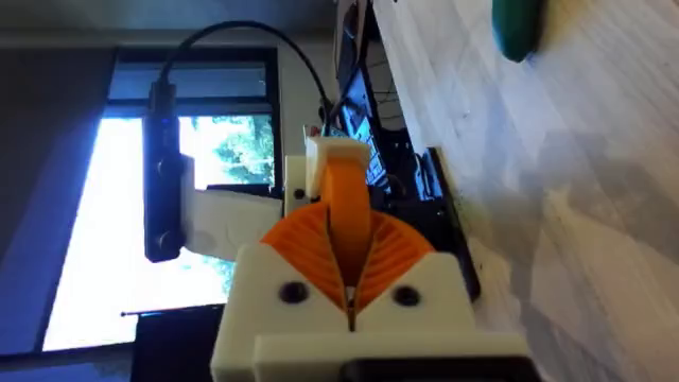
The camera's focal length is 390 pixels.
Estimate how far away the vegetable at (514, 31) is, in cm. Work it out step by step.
True size ~ 3.3 cm
Endpoints: (494, 31), (541, 31)
Apparent size = 541 - 494 = 47 px
Distance = focal length * true size / apparent size = 390 * 3.3 / 47 = 27.4 cm
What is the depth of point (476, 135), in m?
0.39
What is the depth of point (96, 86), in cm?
289.2
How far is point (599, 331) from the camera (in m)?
0.24
